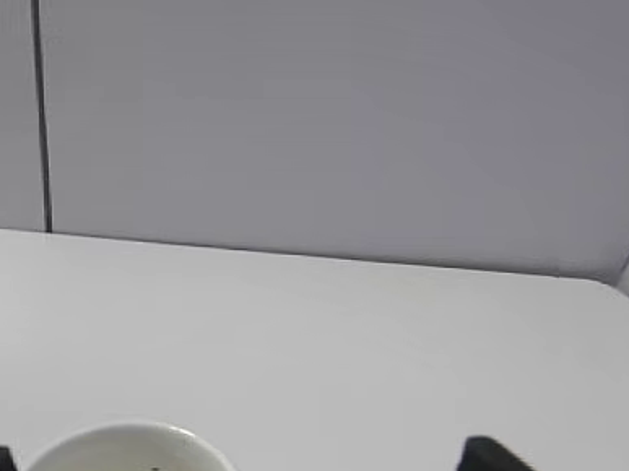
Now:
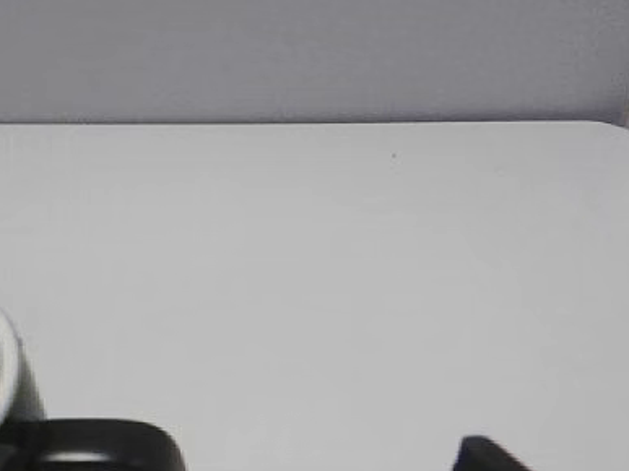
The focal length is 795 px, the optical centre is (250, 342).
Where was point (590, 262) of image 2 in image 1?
[586, 405]
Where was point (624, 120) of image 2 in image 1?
[617, 282]
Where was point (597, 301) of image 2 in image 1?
[589, 439]
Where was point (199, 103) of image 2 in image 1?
[283, 236]
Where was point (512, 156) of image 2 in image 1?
[528, 305]
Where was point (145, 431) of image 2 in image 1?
out of view
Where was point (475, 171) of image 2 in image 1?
[499, 316]
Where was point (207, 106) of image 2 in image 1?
[288, 239]
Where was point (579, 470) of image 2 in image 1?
out of view
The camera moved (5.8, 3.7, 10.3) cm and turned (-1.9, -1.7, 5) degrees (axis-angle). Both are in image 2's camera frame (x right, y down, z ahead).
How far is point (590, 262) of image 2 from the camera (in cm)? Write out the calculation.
In image 1: (586, 405)
Lens distortion: small
With the camera's turn undone = (586, 405) rotated by (1.9, 1.7, -5) degrees = (617, 348)
Shift in y = 348 - 262 = 86 px
Pixels from centre = 348 - 342 = 6 px
Depth = (focal length · move down - pixels from centre · move ahead) / shift = (795 · 3.7 - 6 · 10.3) / 86 = (2941.5 - 61.8) / 86 = 2879.7 / 86 = 33.5 cm
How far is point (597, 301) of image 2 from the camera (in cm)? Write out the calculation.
In image 1: (589, 439)
Lens distortion: small
With the camera's turn undone = (589, 439) rotated by (1.9, 1.7, -5) degrees = (622, 382)
Shift in y = 382 - 301 = 81 px
Pixels from centre = 382 - 342 = 40 px
Depth = (focal length · move down - pixels from centre · move ahead) / shift = (795 · 3.7 - 40 · 10.3) / 81 = (2941.5 - 412) / 81 = 2529.5 / 81 = 31.2 cm
